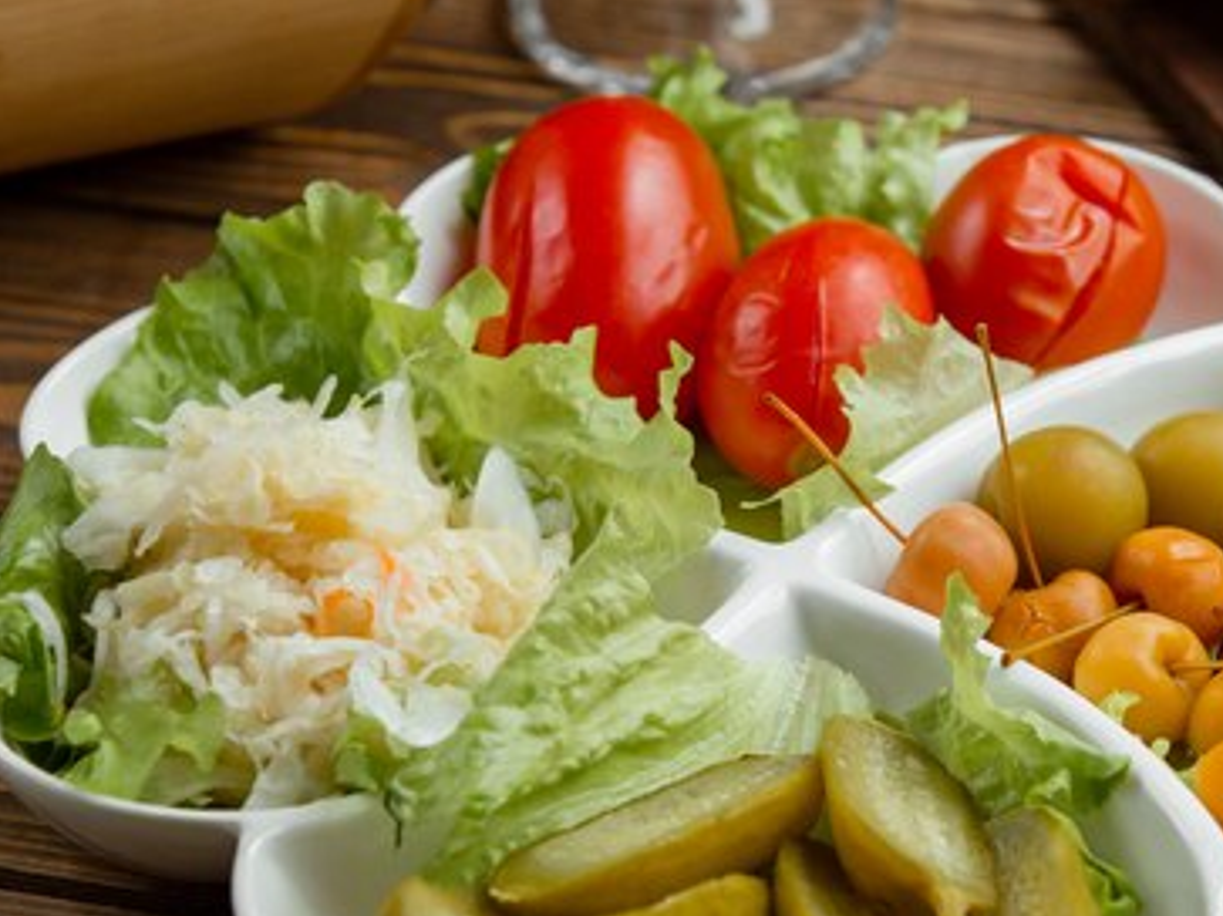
Q1. What does the red tomato at 608,240 measure across?
A1. 0.050 metres.

Q2. What's the camera depth reading for the red tomato at 608,240?
A2. 0.828 metres.

Q3. how long is the thing, the sliced pickle at 665,843
A3. 0.057 metres.

